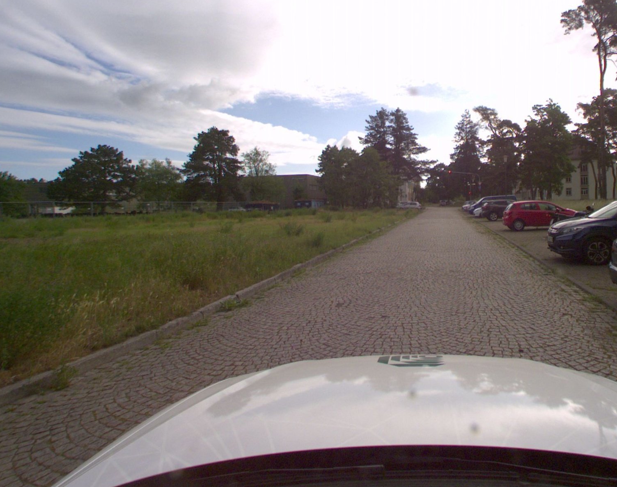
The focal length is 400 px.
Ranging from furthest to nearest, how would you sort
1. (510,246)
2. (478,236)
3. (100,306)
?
(478,236) > (510,246) > (100,306)

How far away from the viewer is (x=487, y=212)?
89.7ft

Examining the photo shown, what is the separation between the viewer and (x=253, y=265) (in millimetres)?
9488

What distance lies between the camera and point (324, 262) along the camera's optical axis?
11079 mm

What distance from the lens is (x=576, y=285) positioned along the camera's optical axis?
654 cm

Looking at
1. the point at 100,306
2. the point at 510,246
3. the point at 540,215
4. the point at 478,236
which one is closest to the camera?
the point at 100,306

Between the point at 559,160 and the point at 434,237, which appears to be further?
the point at 559,160

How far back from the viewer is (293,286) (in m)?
8.10

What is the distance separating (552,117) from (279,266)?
6915cm

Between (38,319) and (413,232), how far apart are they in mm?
15474

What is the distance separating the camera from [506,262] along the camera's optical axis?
8.92 meters

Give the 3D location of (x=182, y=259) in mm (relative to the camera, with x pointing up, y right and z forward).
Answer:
(-293, -2536, 9462)

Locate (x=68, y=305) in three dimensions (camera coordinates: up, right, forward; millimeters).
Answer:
(-621, -2462, 5116)

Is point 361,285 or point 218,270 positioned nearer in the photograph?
point 361,285

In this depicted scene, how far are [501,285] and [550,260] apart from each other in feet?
11.0

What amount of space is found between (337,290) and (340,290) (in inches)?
2.2

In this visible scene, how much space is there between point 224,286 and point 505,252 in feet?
25.1

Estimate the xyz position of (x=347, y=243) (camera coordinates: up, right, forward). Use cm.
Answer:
(0, 153, 1515)

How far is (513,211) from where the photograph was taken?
1776 cm

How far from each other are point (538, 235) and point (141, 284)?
14.2m

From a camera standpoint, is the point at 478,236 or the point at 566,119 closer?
the point at 478,236

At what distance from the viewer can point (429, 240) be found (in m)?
14.2

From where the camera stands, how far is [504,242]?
13.3 meters
